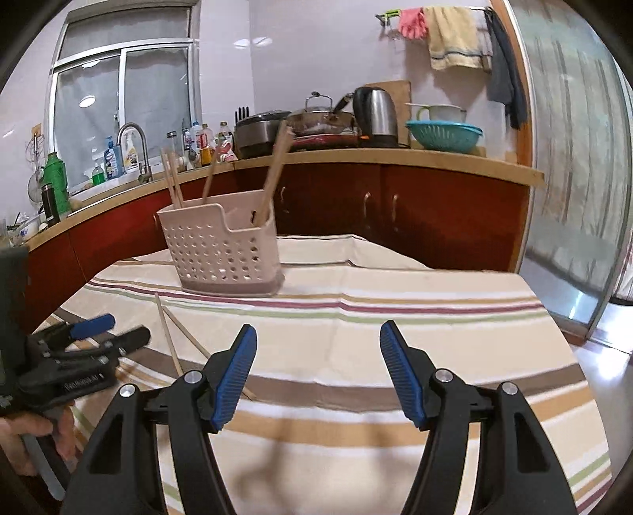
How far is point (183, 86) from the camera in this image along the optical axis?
3.913ft

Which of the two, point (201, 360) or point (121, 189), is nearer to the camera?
point (201, 360)

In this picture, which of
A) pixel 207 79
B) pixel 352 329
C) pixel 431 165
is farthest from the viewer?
pixel 207 79

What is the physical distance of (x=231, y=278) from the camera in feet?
1.124

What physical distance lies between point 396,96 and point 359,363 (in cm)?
114.5

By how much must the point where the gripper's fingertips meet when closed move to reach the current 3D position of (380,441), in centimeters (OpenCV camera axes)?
(4.9, 10.2, 2.3)

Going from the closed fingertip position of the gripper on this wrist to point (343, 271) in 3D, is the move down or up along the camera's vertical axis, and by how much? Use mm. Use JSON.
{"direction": "up", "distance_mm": 30}

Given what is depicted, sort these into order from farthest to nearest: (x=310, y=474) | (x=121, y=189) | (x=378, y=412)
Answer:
(x=121, y=189) → (x=378, y=412) → (x=310, y=474)

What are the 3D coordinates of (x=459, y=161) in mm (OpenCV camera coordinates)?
(313, -231, 431)

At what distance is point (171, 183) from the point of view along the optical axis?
0.343 meters

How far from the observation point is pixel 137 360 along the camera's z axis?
234mm

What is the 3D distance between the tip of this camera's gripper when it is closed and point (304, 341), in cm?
14.3

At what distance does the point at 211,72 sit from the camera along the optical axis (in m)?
1.161

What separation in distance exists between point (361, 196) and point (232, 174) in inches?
26.03

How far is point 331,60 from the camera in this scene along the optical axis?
1000mm

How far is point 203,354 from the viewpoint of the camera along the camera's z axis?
25.0 centimetres

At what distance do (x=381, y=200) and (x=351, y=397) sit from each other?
1.761 ft

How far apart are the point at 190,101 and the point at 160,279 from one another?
1569 mm

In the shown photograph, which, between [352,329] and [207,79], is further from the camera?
[207,79]

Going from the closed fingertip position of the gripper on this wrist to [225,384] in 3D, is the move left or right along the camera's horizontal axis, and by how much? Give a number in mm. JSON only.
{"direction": "left", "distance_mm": 34}

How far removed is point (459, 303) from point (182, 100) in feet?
6.372

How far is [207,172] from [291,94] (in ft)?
2.801

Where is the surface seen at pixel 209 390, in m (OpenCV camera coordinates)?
(-0.038, 0.043, 0.072)

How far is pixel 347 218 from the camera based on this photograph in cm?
71.9

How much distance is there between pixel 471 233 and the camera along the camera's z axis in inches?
19.41

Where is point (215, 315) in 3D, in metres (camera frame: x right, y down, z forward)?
(-0.143, 0.069, 0.317)

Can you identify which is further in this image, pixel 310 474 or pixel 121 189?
pixel 121 189
